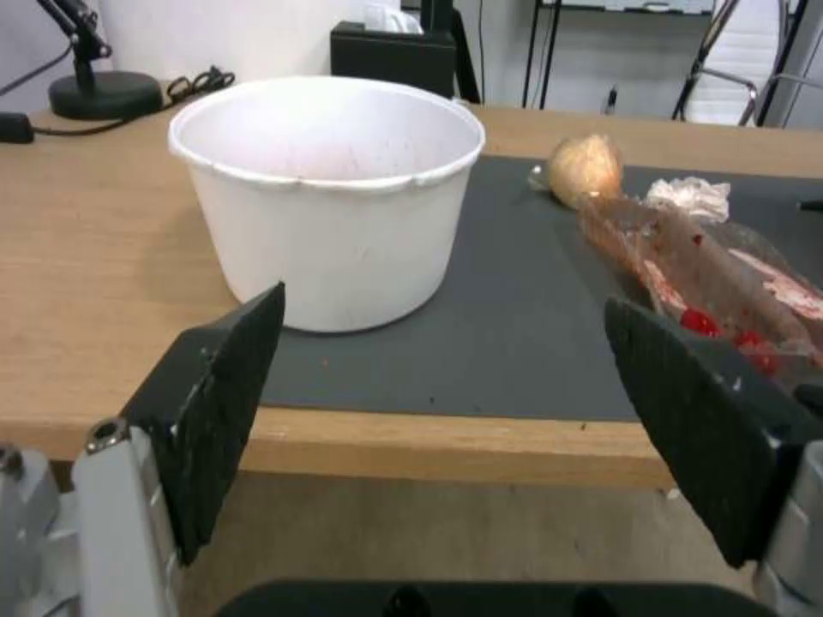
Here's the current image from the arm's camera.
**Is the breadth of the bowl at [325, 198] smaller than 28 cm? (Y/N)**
Y

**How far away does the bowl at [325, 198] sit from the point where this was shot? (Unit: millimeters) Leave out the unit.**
241

